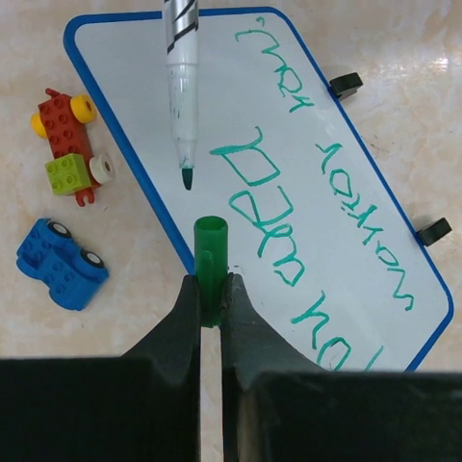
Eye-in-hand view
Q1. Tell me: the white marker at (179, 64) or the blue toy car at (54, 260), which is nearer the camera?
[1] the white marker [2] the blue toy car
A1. 1

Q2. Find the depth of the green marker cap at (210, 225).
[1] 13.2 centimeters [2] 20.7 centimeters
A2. 1

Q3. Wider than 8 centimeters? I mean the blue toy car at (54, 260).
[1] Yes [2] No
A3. 2

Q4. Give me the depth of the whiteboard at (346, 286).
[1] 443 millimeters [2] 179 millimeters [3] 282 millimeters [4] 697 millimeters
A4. 3

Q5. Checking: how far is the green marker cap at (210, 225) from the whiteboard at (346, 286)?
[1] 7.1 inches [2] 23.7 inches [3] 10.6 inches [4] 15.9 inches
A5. 1

